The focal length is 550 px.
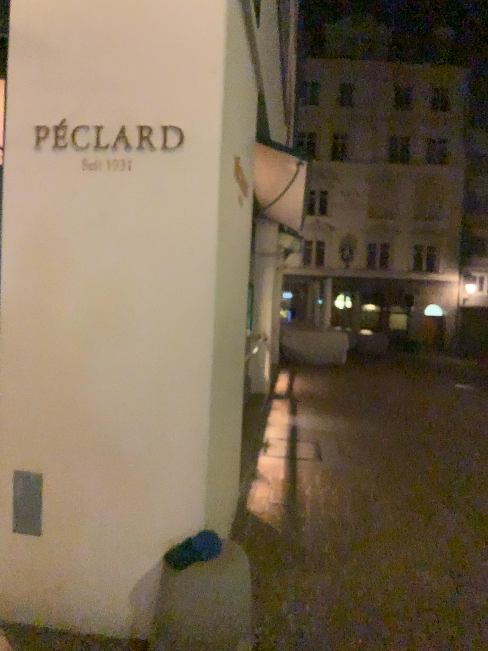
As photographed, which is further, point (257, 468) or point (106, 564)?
point (257, 468)

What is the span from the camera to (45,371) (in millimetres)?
2508

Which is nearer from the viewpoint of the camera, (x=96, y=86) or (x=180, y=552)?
(x=180, y=552)

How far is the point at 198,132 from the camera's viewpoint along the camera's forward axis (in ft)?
7.68

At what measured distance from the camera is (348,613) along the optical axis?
2.81 m

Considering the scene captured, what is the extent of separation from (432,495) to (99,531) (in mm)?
3162

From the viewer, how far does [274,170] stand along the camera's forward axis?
4.20 metres

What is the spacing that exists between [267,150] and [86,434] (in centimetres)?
248

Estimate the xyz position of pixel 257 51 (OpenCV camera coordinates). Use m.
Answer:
(0.09, -1.73, 3.56)

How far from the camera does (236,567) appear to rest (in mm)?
2332

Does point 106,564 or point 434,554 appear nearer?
point 106,564

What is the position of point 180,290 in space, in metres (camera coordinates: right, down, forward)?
(-0.27, -0.12, 2.38)

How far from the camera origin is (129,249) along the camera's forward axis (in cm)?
241

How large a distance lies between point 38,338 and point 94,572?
109 cm

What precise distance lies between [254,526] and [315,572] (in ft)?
2.08

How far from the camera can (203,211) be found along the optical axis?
2.35 metres

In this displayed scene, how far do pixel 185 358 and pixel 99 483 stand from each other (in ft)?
2.28

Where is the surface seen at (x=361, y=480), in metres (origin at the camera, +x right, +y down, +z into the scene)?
(1.02, 1.40, 4.76)

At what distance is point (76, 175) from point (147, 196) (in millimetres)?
347

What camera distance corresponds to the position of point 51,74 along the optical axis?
2.45 m

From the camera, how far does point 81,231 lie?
96.5 inches

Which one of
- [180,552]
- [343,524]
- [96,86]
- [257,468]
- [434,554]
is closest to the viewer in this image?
[180,552]

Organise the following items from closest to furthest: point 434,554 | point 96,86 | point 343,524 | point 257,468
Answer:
point 96,86 → point 434,554 → point 343,524 → point 257,468
